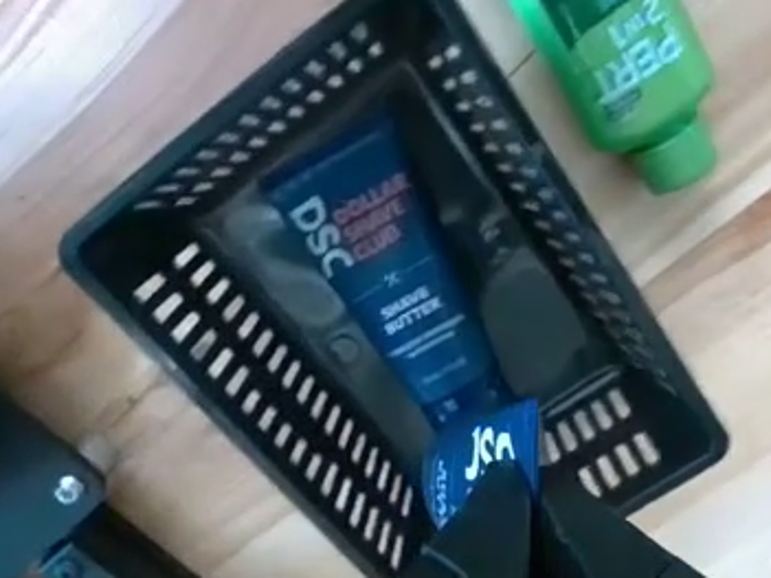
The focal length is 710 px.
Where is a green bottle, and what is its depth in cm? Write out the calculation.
Position in the image: (609, 23)
Edges: (569, 95), (691, 24)
Size in the image = √((691 - 569)² + (95 - 24)²) = 141 px
Real size ≈ 3.6 cm
Distance from the camera = focal length · real size / size in the image = 710 · 3.6 / 141 = 18.1 cm
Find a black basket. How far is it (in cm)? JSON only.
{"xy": [389, 56], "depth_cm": 19.5}
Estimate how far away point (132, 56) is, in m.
0.20
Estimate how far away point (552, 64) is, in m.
0.20
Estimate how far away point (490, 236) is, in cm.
22.8
